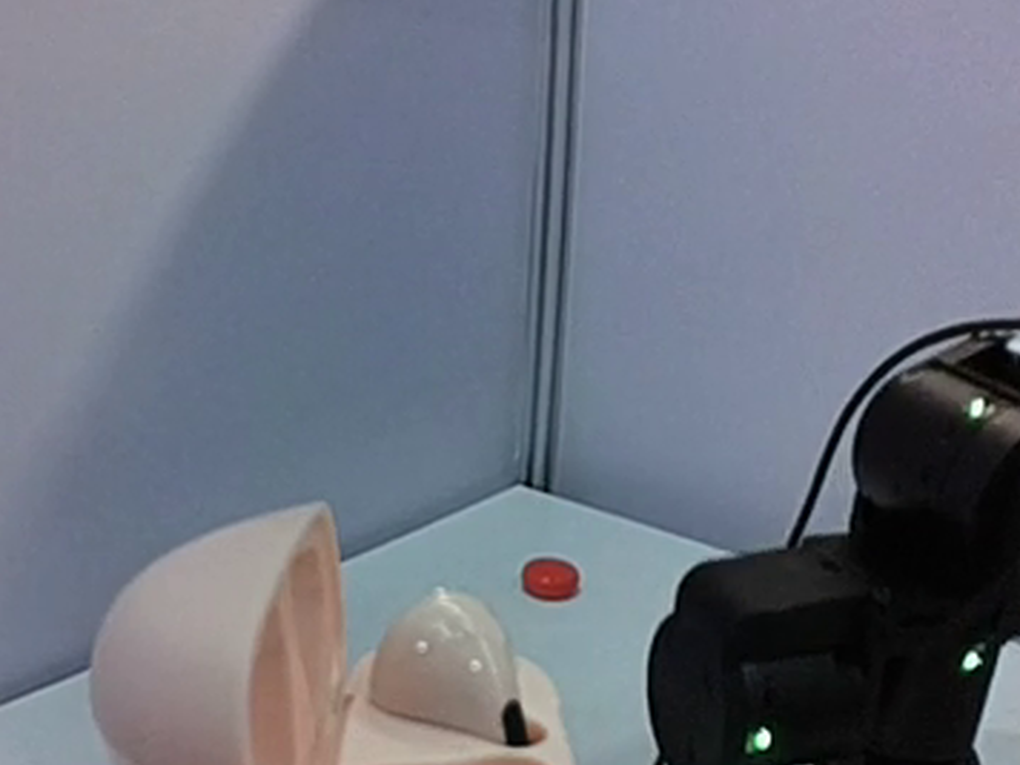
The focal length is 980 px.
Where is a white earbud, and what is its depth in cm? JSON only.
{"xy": [442, 669], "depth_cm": 8.1}
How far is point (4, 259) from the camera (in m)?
0.56
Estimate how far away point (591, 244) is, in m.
1.00
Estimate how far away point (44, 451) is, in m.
0.62
